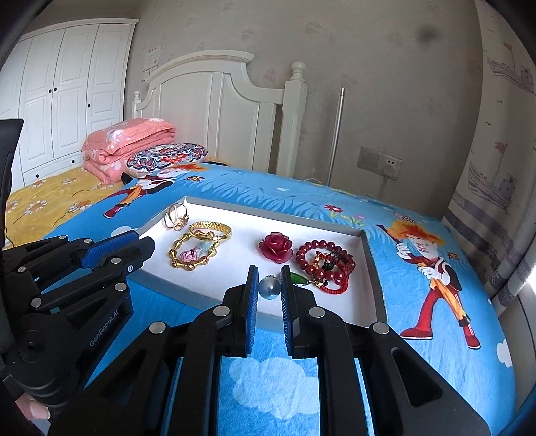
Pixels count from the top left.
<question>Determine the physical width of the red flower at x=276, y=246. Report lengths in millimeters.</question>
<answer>Roughly 37 millimeters</answer>
